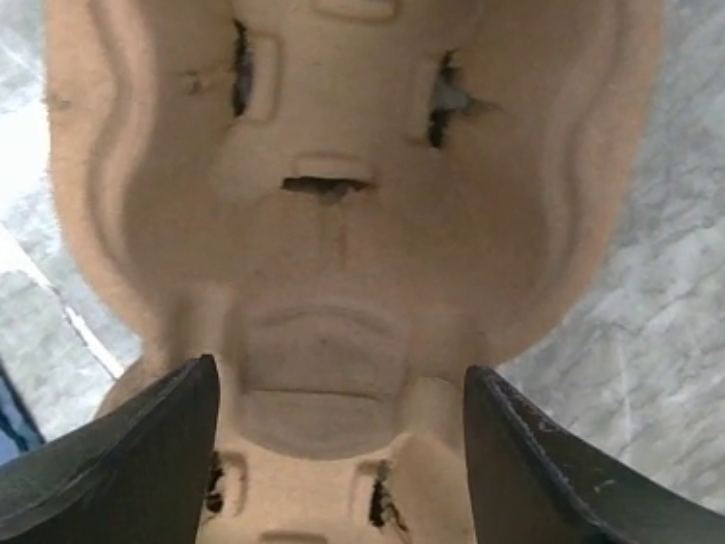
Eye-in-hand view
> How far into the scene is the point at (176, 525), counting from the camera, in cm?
The depth is 12.0 centimeters.
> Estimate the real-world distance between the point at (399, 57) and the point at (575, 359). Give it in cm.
Roughly 11.3 centimeters.
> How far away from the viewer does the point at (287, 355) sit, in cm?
About 15.1 centimeters from the camera.
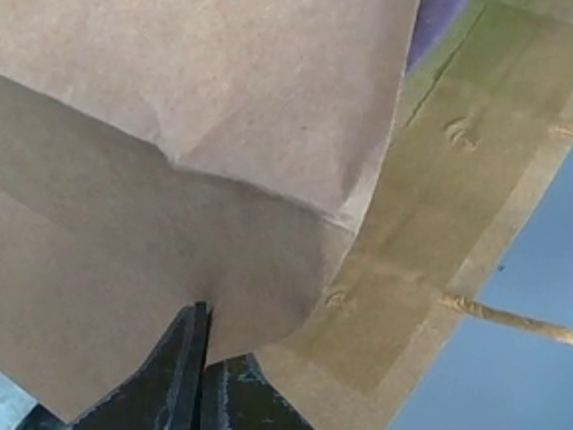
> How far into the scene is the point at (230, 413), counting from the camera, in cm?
The depth is 9.3 centimeters.
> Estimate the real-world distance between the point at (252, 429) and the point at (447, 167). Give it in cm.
Roughly 16.6 centimeters.
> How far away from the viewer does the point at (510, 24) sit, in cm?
About 25.7 centimeters from the camera.
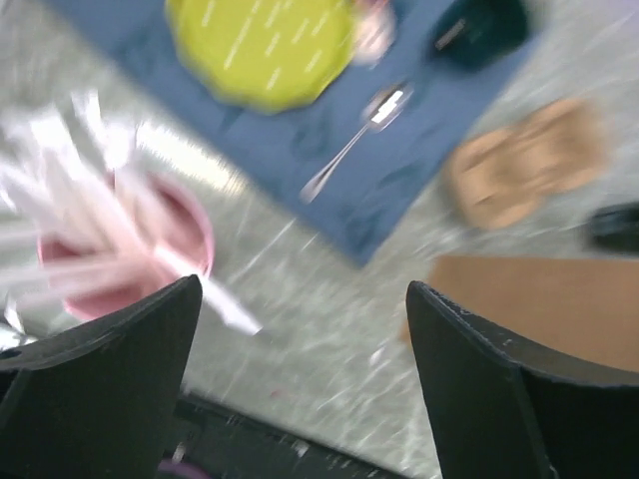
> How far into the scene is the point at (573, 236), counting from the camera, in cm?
The depth is 54.9 centimeters.
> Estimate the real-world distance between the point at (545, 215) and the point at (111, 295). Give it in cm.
Roughly 53.4 centimeters.
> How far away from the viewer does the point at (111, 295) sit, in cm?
About 28.4 centimeters from the camera.
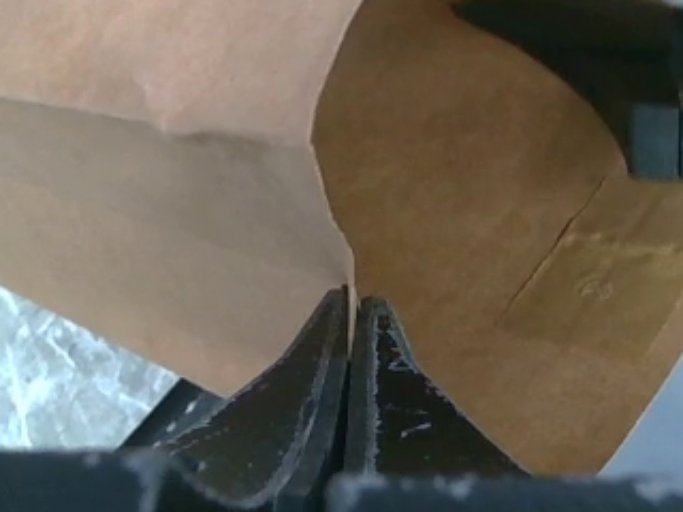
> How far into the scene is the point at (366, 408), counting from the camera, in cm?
The depth is 9.3 centimeters.
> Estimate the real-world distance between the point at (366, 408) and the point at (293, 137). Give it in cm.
Roughly 4.1 centimeters.
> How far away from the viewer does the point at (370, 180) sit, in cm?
About 28.4 centimeters from the camera.
